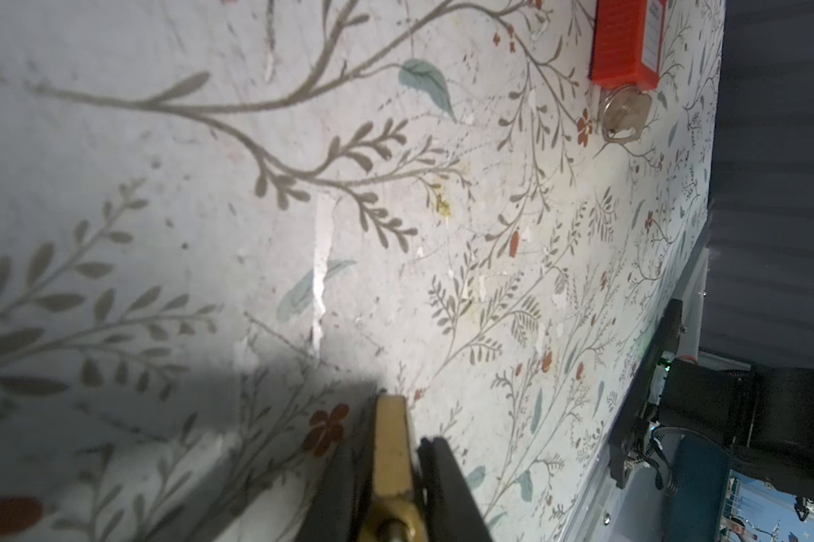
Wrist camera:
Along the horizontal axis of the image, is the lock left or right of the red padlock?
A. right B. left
B.
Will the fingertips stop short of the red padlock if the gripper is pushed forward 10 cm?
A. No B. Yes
B.
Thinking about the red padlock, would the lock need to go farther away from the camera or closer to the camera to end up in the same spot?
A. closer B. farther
B.
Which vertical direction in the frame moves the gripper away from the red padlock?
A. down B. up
A.
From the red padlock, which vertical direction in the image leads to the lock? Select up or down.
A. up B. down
B.
